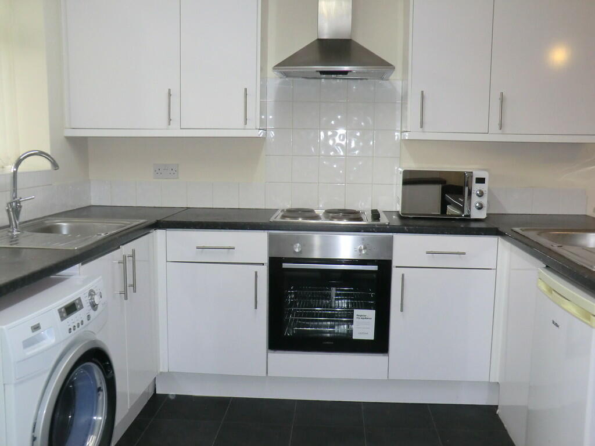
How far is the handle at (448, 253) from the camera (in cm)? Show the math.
Edges: (425, 252), (466, 253)
Real size: about 18.9 cm
Apparent size = sqrt((466 - 425)^2 + (253 - 252)^2) = 41 px
Focal length: about 580 px
Depth = focal length * real size / apparent size = 580 * 18.9 / 41 = 267.4 cm
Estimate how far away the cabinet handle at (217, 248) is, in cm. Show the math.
Edges: (195, 247), (235, 248)
Real size: about 19.0 cm
Apparent size = sqrt((235 - 195)^2 + (248 - 247)^2) = 40 px
Depth = focal length * real size / apparent size = 580 * 19.0 / 40 = 275.5 cm
